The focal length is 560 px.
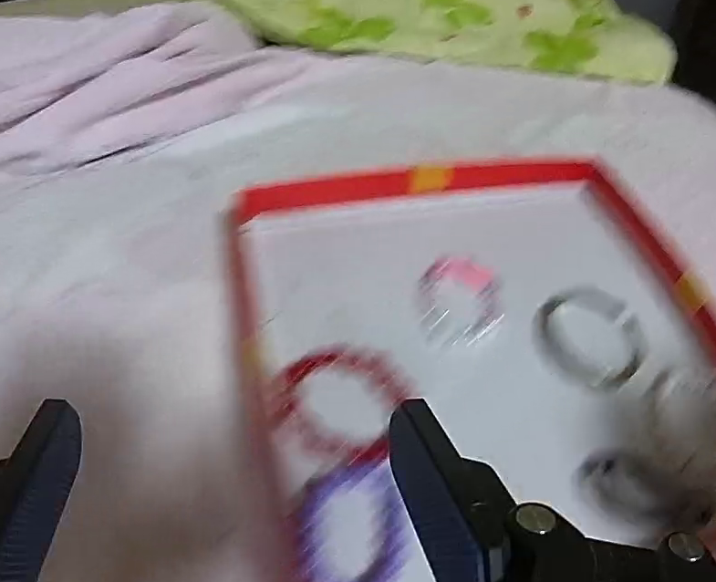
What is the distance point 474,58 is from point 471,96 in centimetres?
9.4

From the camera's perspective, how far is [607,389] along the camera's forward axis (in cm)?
27.9

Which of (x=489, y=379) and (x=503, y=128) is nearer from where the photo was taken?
(x=489, y=379)

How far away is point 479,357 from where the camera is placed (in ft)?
0.941

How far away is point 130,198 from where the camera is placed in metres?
0.374

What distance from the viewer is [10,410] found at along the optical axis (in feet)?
0.779

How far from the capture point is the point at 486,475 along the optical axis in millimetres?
94

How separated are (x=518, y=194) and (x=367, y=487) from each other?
0.240 meters

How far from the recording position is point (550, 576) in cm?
7.1

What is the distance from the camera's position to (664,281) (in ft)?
1.089

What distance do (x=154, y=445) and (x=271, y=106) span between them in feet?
1.125

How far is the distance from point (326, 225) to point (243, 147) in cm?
13.9

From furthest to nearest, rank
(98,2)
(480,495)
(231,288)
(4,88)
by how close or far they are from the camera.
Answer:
(98,2), (4,88), (231,288), (480,495)

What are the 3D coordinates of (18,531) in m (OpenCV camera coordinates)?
(-0.050, 0.039, 0.069)

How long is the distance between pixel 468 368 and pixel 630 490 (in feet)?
0.351

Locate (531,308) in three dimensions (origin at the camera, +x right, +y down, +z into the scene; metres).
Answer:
(0.101, 0.011, 0.314)

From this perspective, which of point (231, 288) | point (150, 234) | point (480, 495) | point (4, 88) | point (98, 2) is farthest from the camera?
point (98, 2)

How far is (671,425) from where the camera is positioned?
10.48 inches

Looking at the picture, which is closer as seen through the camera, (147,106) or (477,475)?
(477,475)

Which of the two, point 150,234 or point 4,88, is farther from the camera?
point 4,88

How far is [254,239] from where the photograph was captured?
0.334m

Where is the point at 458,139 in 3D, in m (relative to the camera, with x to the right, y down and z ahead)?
(0.088, -0.125, 0.457)

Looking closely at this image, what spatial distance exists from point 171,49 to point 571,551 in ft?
1.587
